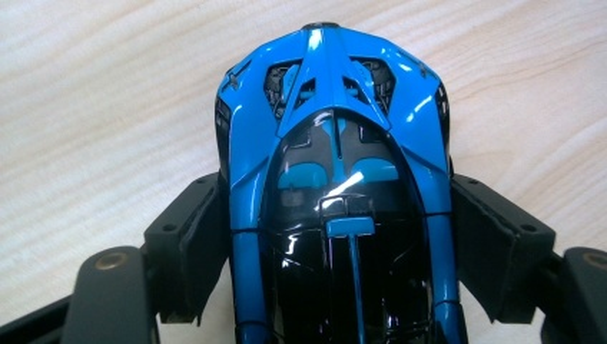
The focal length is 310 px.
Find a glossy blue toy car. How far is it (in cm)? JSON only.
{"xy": [331, 105], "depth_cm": 8.0}
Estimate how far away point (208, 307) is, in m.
0.105
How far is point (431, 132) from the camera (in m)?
0.081
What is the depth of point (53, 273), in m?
0.109
